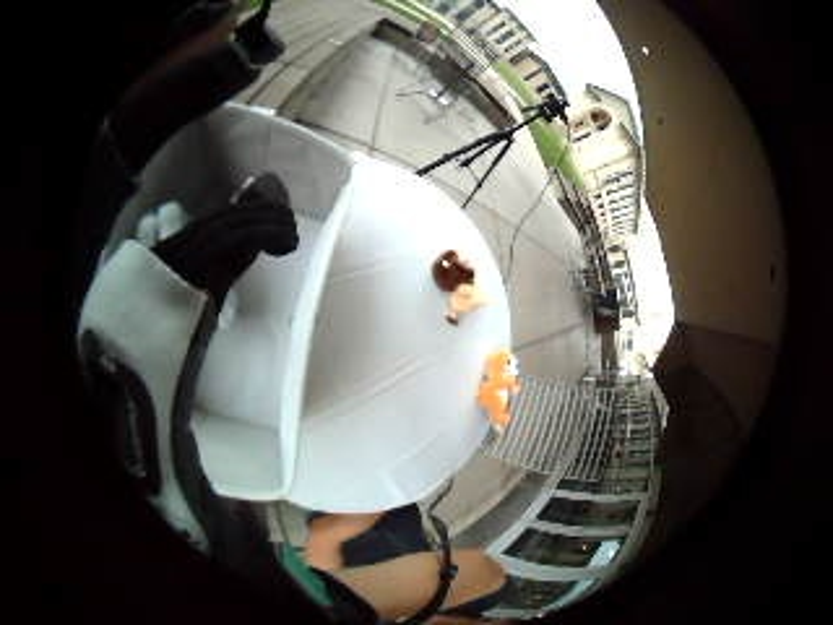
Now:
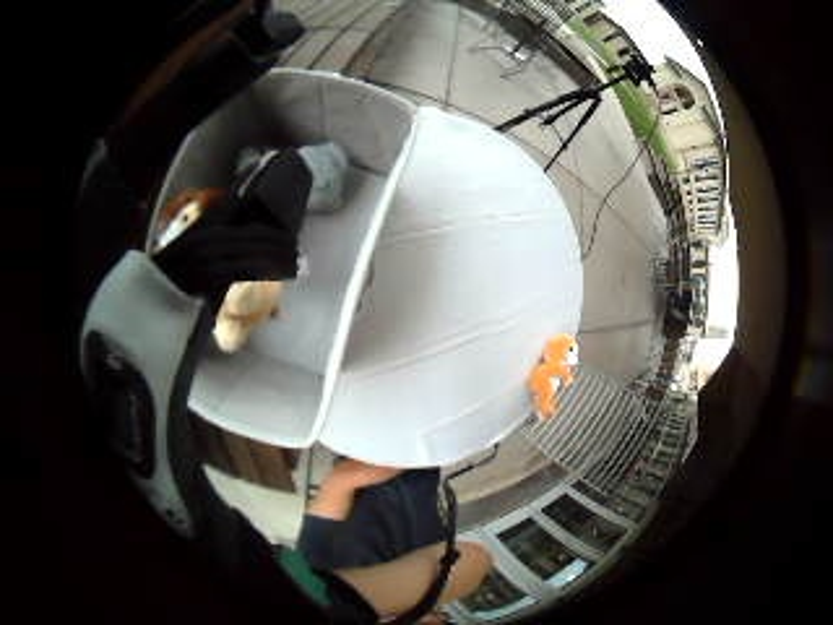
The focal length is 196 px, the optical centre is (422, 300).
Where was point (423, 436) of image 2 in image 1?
[389, 474]
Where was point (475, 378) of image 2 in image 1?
[427, 407]
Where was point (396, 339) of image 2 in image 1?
[345, 381]
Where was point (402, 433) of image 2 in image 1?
[368, 476]
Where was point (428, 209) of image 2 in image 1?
[362, 251]
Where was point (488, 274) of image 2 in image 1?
[422, 307]
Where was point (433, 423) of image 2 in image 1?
[397, 459]
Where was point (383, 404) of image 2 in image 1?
[343, 450]
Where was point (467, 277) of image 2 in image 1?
[404, 312]
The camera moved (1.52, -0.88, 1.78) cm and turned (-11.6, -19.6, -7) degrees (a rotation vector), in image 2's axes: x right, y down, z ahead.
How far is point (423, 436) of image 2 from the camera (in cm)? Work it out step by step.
Same point in image 1: (389, 474)
Lens distortion: too large to triangulate
Depth ≈ 36.1 cm
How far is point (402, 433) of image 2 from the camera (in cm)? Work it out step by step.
Same point in image 1: (368, 476)
Lens distortion: too large to triangulate
Depth ≈ 35.1 cm
